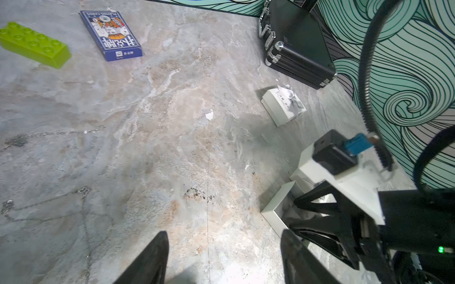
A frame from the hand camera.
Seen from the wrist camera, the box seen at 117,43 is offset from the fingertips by 7.0 inches to the left.
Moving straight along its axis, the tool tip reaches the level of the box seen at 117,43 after 9.7 inches.
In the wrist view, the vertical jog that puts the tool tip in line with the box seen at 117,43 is 4.3 inches up.
